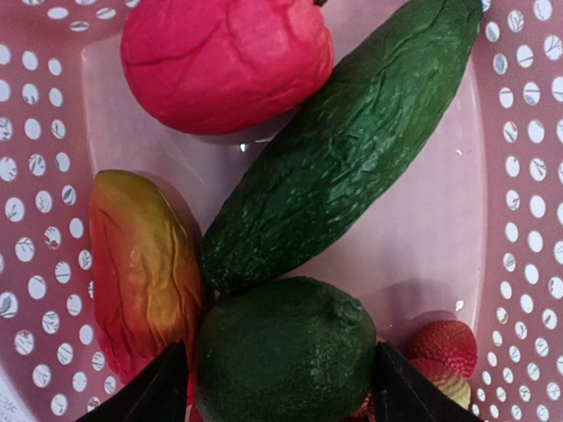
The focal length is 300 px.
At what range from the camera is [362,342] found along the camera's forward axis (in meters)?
0.08

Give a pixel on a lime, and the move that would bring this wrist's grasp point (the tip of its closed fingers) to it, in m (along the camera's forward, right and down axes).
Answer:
[286, 352], offset (-0.018, 0.002, -0.012)

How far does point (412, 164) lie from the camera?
12.4 cm

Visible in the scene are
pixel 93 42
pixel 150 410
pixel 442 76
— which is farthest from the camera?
pixel 93 42

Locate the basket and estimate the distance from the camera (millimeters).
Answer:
(528, 176), 92 millimeters

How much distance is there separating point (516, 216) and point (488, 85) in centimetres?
5.9

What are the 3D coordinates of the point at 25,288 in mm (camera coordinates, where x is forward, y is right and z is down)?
(78, -91, 29)

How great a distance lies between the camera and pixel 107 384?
0.353 ft

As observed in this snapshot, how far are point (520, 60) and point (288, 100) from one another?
0.310 ft

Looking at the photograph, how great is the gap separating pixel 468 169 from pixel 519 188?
0.03 metres

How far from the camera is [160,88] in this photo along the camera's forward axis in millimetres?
71

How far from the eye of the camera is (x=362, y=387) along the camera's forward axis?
0.261ft

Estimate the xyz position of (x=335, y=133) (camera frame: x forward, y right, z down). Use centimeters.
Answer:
(8.5, 1.7, -2.2)

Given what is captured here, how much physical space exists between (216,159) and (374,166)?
0.07m

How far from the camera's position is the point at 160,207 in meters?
0.10

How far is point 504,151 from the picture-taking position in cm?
10.5

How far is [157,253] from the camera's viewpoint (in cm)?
9.7

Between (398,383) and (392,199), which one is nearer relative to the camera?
(398,383)
